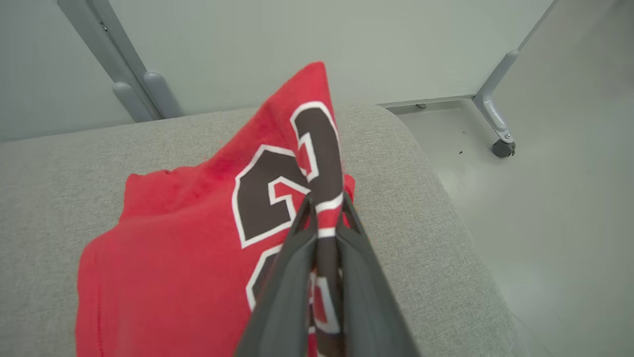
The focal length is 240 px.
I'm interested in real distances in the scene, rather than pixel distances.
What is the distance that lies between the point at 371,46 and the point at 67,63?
1.970 feet

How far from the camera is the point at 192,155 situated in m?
0.243

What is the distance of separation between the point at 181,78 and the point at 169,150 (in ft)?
1.163

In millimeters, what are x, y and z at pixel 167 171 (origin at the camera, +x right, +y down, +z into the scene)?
(-138, -4, 222)

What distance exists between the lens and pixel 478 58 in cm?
65.8

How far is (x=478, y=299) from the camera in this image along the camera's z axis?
21.8cm

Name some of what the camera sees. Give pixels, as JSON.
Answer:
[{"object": "grey leg", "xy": [490, 106]}, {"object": "caster", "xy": [502, 148]}]

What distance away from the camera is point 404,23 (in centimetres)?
52.4

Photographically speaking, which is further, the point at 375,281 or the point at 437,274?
the point at 437,274

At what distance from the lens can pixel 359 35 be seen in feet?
1.726

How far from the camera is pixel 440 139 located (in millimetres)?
752

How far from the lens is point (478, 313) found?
0.694 ft

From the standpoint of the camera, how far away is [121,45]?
41.9 cm

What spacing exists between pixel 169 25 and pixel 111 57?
125mm

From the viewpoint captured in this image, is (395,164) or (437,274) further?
(395,164)

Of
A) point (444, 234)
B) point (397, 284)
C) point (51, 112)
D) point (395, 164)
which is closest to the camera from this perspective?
point (397, 284)

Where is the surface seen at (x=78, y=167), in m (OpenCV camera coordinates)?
(-0.225, -0.009, 0.221)

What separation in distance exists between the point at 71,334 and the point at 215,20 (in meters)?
0.483
